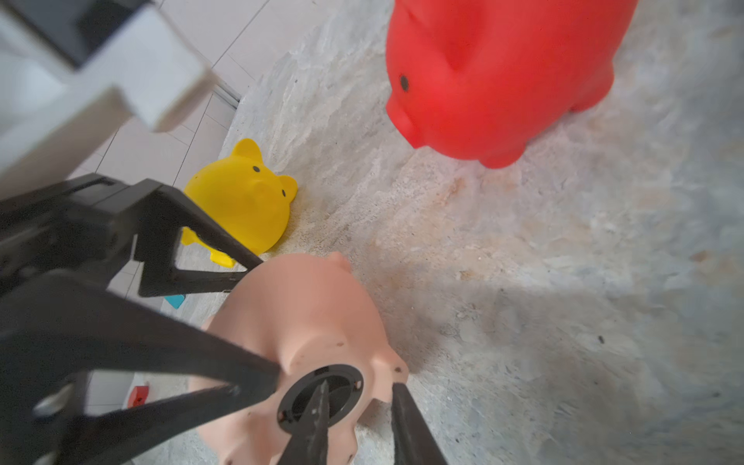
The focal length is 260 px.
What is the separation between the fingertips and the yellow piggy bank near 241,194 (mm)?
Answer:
225 mm.
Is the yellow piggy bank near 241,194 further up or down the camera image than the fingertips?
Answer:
Up.
